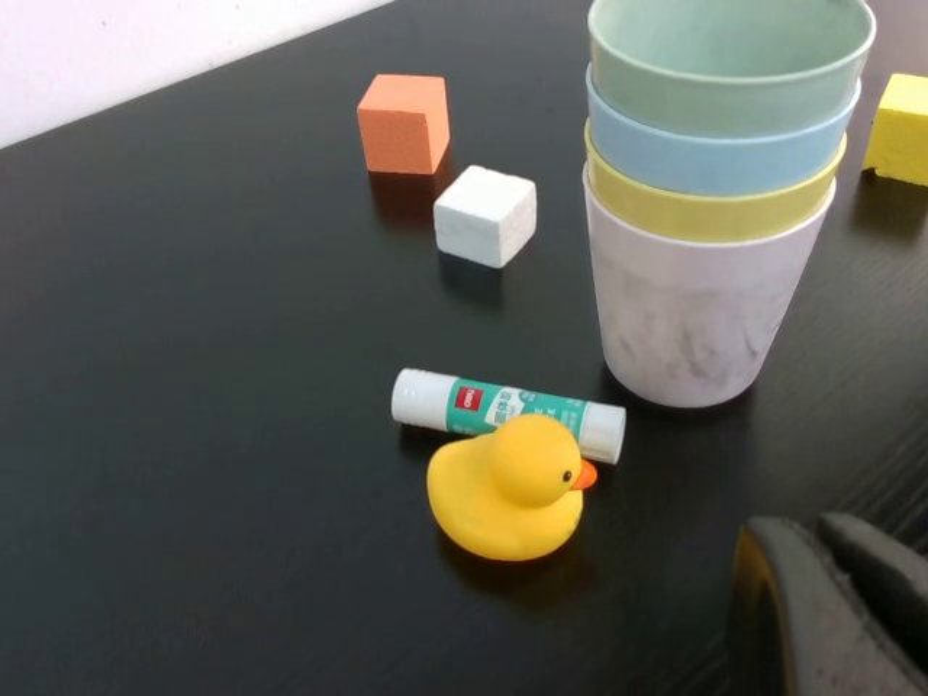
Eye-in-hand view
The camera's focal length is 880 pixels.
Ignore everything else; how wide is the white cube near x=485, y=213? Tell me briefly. About 4.9 cm, judging by the image.
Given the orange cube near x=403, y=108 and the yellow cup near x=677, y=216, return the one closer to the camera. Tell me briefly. Should be the yellow cup.
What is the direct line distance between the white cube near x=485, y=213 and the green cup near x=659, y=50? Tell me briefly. roughly 13.1 cm
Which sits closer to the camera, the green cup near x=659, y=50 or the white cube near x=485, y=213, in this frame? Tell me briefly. The green cup, I think.
